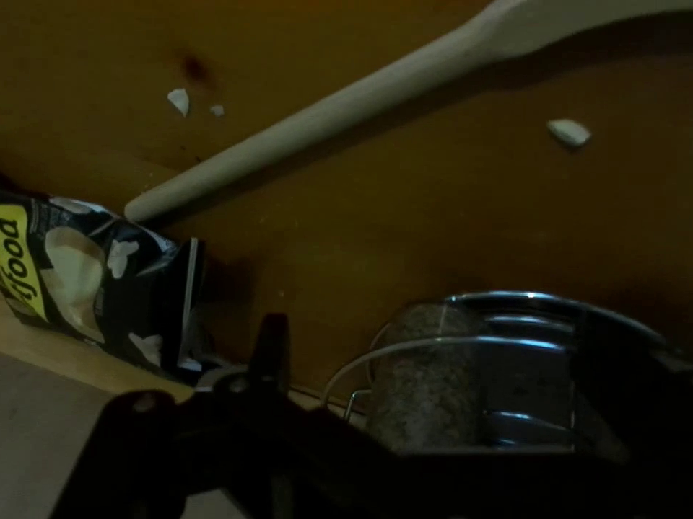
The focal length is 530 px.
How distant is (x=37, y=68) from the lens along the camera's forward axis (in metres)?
0.22

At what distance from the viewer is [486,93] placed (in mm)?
167

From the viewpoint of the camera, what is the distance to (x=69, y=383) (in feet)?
1.05

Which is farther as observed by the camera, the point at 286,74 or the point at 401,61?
the point at 286,74

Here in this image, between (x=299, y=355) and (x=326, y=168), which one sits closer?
(x=326, y=168)

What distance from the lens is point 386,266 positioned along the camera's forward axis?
23.8 cm

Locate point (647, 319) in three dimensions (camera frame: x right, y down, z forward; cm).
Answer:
(12.0, 2.4, 21.4)

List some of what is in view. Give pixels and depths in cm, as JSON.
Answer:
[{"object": "jar", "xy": [424, 393], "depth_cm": 19.1}]

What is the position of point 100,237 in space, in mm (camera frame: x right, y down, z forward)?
(-110, -10, 234)

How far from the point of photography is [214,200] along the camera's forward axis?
0.24 m

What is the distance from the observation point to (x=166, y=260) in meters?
0.22

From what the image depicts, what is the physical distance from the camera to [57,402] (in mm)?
314

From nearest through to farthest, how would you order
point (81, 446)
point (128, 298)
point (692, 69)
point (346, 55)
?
point (692, 69), point (346, 55), point (128, 298), point (81, 446)

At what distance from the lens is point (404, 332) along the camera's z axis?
0.21 metres

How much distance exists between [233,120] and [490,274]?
12.1 centimetres

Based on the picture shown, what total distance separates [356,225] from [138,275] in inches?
3.66

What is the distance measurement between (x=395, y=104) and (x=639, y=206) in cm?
8.9

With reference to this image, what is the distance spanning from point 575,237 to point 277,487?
0.484ft
